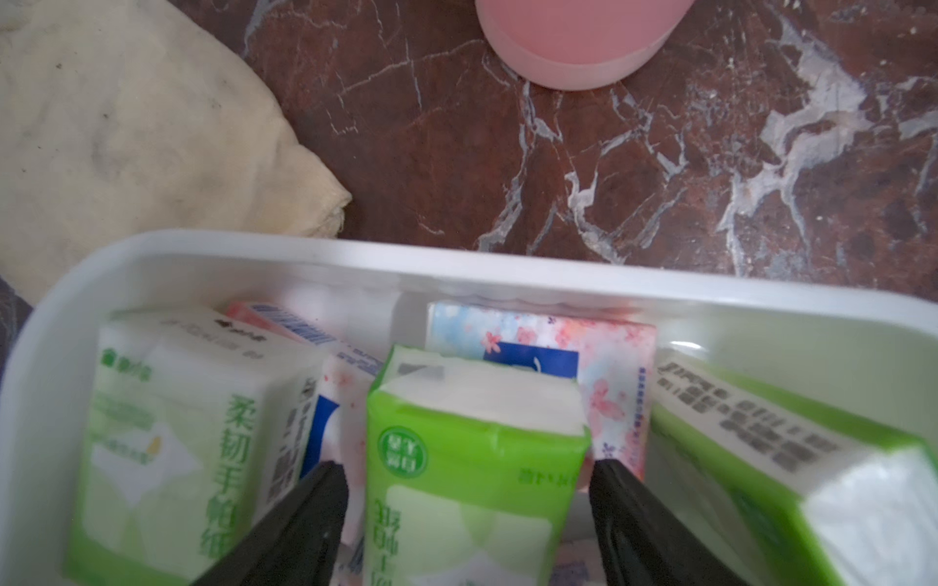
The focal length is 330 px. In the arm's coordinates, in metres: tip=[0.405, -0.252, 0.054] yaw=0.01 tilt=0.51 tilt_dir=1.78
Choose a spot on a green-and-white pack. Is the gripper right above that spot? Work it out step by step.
Green-and-white pack: at (471, 508)
Spot straight below the gripper: (467, 476)
Offset right in the picture: about 0.004 m
Offset up in the picture: about 0.002 m
Picture right, in the arm's axes = (cos(yaw), sin(yaw)) = (cos(0.01), sin(0.01)) = (1.000, 0.010)
Picture up, in the arm's axes = (-sin(yaw), cos(yaw)) = (-0.010, 1.000)
Move = offset right * picture right + offset up * picture up = 0.004 * (1.000, 0.010) + 0.002 * (-0.010, 1.000) = (0.004, 0.002) m
New position = tip + move = (0.405, -0.252) + (0.004, 0.002) = (0.409, -0.250) m
Distance to move = sqrt(0.004^2 + 0.002^2) = 0.004 m
Lined up (within 0.02 m)? 0.004 < 0.02, so yes
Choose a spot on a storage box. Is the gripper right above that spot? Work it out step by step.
Storage box: at (457, 258)
Spot straight below the gripper: (467, 476)
Offset right in the picture: about 0.002 m
Offset up in the picture: about 0.056 m
Picture right, in the arm's axes = (cos(yaw), sin(yaw)) = (cos(0.01), sin(0.01)) = (1.000, 0.010)
Picture up, in the arm's axes = (-sin(yaw), cos(yaw)) = (-0.010, 1.000)
Move = offset right * picture right + offset up * picture up = 0.002 * (1.000, 0.010) + 0.056 * (-0.010, 1.000) = (0.001, 0.056) m
New position = tip + move = (0.405, -0.252) + (0.001, 0.056) = (0.406, -0.196) m
Distance to move = sqrt(0.001^2 + 0.056^2) = 0.056 m
Lined up (within 0.02 m)? 0.056 >= 0.02, so no
